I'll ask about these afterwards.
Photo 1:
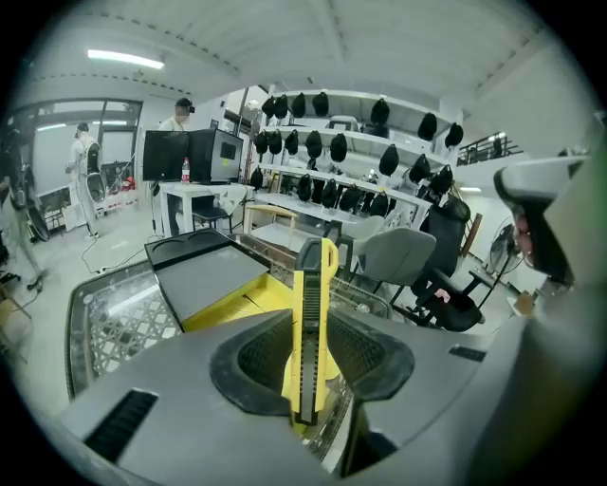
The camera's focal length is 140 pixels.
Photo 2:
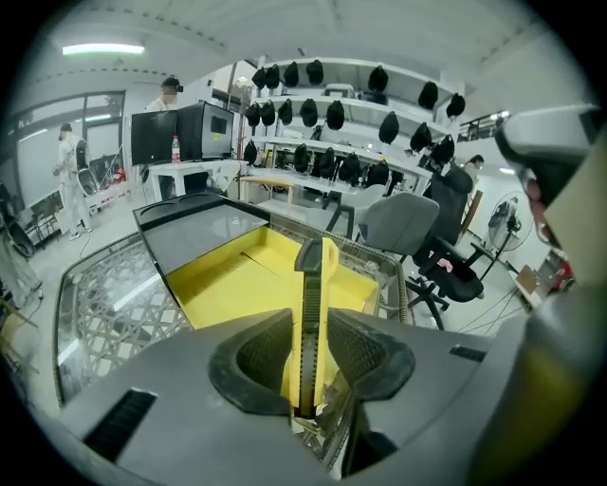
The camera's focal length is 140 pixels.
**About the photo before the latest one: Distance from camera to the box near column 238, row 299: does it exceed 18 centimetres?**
Yep.

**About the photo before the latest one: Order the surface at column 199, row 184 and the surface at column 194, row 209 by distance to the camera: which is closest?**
The surface at column 199, row 184 is in front.

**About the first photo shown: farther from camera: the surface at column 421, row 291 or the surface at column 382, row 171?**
Looks like the surface at column 382, row 171.

